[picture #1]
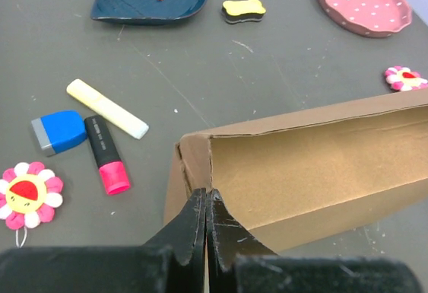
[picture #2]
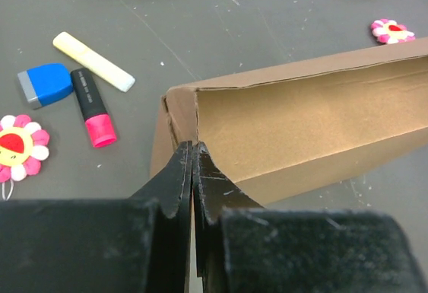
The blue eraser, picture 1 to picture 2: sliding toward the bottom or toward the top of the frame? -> toward the top
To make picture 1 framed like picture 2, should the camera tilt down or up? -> down
